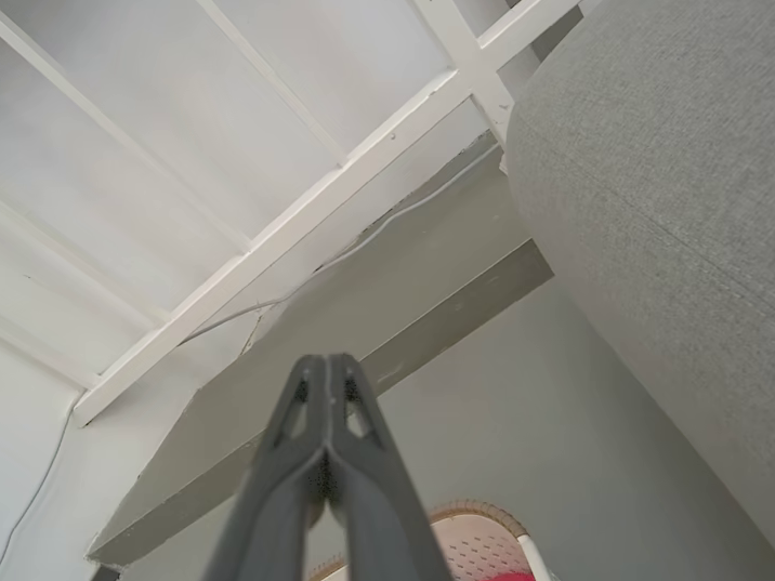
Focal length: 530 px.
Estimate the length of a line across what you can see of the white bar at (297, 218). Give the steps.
True span ≈ 80.7 cm
Edge pixels: (74, 411), (460, 80)
Apparent span = √((460 - 74)² + (411 - 80)²) = 508 px
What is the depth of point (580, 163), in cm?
30.6
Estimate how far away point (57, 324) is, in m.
0.921
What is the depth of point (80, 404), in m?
0.929
